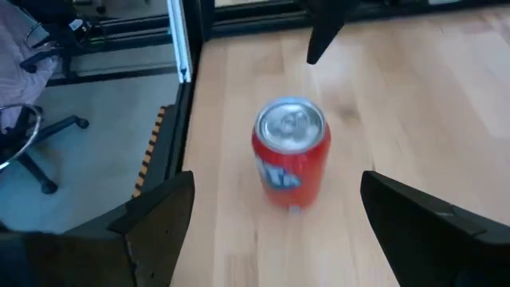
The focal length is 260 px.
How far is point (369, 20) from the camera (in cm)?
45.1
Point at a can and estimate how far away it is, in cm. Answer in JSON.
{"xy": [291, 135], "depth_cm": 20.2}
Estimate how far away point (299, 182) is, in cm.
21.7
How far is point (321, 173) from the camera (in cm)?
23.5
